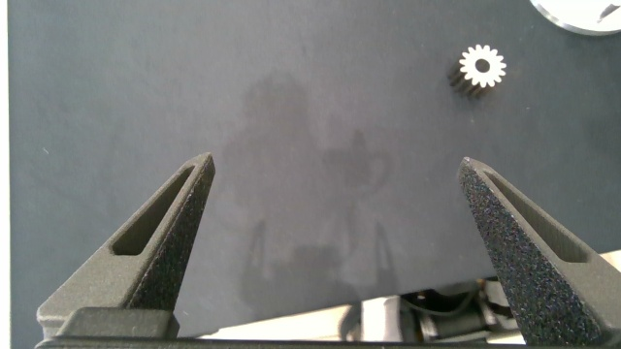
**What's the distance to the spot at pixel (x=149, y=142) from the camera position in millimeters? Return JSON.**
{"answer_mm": 296}

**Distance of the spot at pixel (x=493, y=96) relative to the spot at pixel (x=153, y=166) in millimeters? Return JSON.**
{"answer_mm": 334}

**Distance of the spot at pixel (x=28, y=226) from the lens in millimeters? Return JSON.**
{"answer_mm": 281}

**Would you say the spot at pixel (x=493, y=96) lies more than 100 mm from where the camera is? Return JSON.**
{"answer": true}

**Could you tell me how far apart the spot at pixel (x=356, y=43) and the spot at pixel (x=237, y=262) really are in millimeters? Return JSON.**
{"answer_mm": 241}

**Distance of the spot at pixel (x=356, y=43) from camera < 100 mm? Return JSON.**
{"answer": false}

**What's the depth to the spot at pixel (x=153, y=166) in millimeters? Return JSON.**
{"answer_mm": 292}

